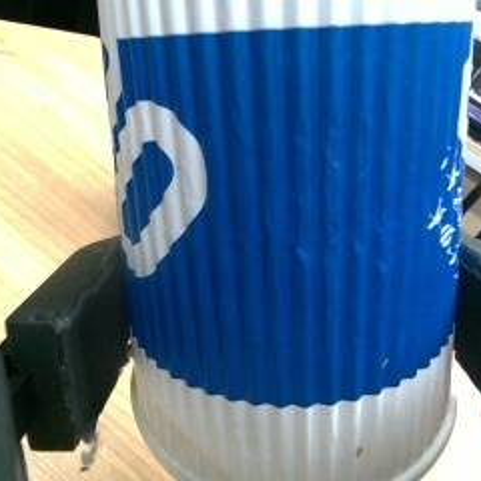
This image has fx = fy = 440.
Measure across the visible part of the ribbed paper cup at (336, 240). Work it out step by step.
Physical size ≈ 5.6 cm
Edges: (123, 240), (457, 240)
Apparent size = 457 - 123 = 334 px
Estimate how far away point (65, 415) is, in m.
0.07
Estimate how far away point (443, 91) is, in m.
0.06
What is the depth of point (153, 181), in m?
0.06
